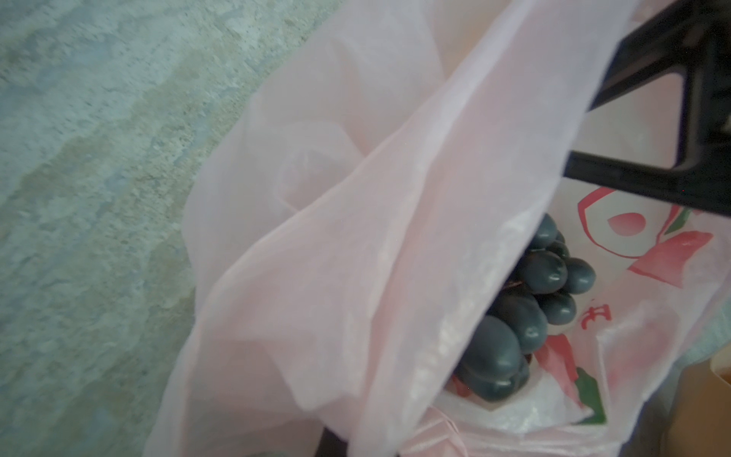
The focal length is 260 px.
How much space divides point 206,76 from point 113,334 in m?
0.115

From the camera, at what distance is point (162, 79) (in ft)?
0.394

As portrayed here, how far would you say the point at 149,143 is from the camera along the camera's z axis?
111 millimetres

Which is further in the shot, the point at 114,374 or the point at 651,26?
the point at 114,374

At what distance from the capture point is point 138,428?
8.9cm

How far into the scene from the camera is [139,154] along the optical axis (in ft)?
0.358

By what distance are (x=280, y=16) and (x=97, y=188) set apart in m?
0.135

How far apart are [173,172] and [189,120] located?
2.6 cm

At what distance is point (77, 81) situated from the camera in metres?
0.106

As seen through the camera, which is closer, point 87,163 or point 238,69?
point 87,163

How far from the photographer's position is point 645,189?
69mm

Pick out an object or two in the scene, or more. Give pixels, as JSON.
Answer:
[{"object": "plastic bag", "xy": [356, 237]}]

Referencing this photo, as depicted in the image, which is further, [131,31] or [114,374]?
[131,31]

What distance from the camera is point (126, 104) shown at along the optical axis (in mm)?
111

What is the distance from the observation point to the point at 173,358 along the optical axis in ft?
0.320

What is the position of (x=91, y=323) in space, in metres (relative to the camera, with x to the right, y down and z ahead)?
(-0.095, 0.030, 0.090)

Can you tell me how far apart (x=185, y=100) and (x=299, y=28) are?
0.087 m

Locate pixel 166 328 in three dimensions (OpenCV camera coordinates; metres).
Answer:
(-0.075, 0.034, 0.099)
